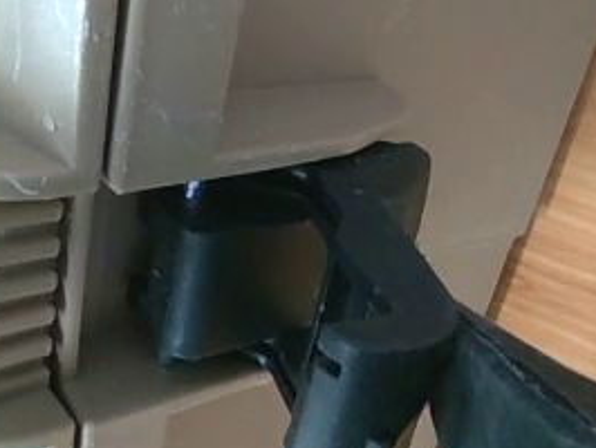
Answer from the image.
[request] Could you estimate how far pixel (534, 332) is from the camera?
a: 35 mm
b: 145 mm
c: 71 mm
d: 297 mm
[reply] d
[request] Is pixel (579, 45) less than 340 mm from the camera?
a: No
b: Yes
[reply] b
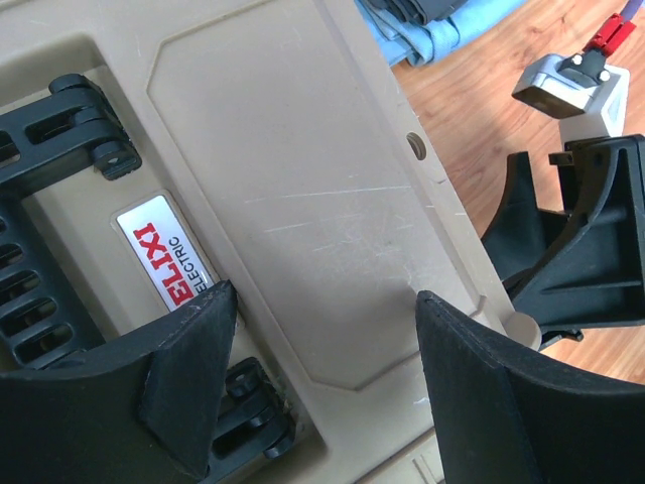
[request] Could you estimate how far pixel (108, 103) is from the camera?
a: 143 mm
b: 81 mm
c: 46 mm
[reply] a
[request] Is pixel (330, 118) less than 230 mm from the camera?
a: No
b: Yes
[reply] b
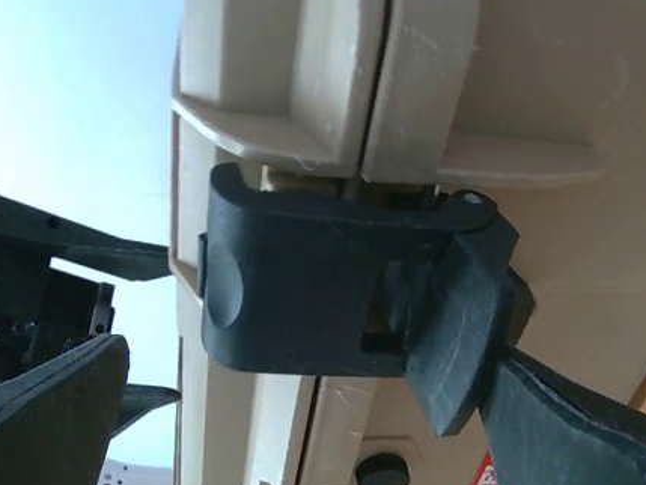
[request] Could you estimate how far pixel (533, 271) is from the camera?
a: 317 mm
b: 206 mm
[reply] b
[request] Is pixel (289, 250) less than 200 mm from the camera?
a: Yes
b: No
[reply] a
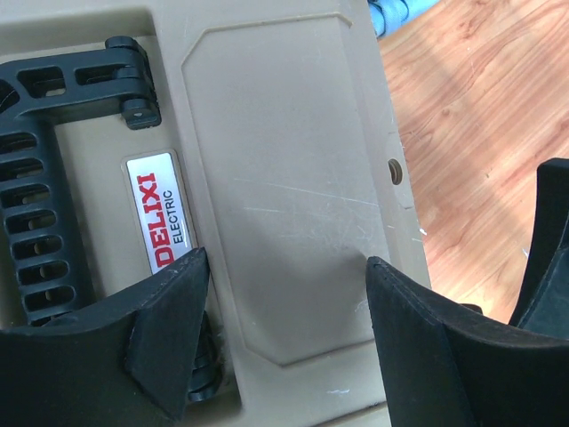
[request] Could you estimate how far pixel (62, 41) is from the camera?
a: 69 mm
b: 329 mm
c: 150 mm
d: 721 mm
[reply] c
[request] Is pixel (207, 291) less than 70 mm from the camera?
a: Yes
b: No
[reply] b
